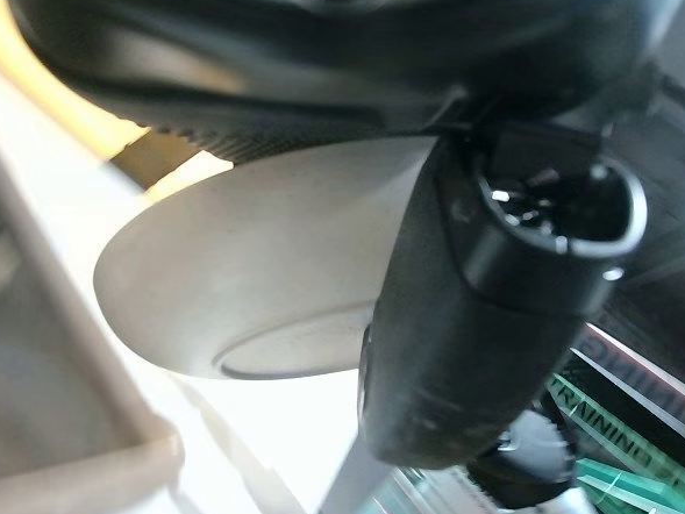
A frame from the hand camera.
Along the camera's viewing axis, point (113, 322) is 5.4 inches out.
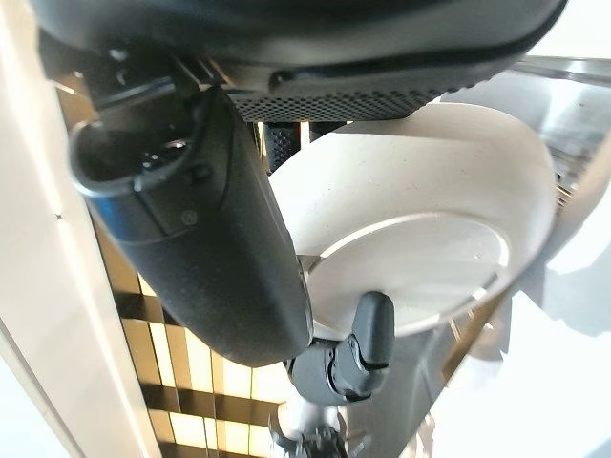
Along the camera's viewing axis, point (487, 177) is 4.1 inches out.
